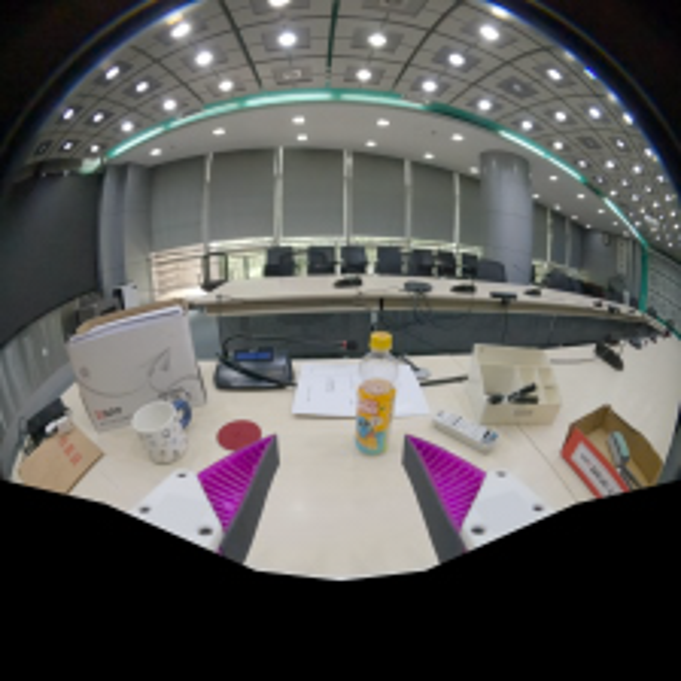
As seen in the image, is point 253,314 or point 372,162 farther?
point 372,162

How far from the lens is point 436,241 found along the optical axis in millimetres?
5695

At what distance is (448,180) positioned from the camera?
5188mm

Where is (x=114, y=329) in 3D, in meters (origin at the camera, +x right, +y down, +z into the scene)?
(-0.445, -0.019, 0.373)

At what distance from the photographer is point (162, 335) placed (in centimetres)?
43.8

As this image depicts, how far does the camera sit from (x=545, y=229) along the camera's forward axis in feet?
20.102

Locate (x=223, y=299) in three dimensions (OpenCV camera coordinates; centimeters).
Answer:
(-79.7, -27.4, 167.0)

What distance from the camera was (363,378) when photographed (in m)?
0.391

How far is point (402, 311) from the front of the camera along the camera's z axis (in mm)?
2052

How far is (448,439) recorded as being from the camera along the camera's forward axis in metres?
0.453

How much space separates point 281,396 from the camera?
0.602 metres

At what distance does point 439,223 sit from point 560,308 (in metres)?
4.337

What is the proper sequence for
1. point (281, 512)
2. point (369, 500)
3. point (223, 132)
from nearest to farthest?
1. point (281, 512)
2. point (369, 500)
3. point (223, 132)

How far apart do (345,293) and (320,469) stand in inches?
58.42

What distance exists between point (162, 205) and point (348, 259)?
400.2cm

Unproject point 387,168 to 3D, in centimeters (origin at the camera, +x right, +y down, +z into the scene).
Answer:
(100.3, -367.0, 478.7)

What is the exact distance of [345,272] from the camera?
5.167m

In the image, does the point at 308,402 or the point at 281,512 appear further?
the point at 308,402

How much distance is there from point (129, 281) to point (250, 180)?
9.532 feet

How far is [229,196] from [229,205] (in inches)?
7.40

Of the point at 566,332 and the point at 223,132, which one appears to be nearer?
the point at 566,332

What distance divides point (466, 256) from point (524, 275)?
95.65 inches

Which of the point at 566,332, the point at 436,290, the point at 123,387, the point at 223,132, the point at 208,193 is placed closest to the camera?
the point at 123,387
